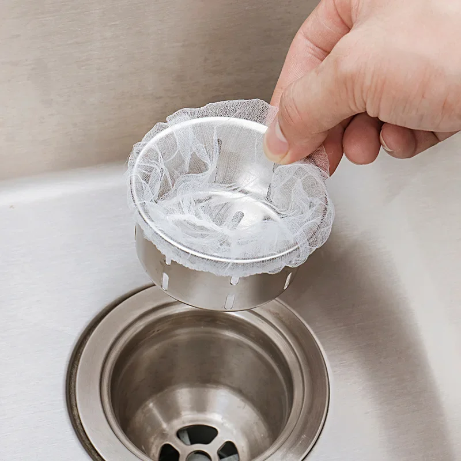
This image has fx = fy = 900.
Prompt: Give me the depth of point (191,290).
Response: 32.2 cm

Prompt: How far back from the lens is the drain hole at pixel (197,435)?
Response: 41.9 cm

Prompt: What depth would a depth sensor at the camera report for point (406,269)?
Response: 41.4 cm

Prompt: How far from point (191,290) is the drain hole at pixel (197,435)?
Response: 12.1 cm

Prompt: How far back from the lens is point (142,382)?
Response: 40.2 cm

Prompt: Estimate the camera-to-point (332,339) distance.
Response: 39.0 cm

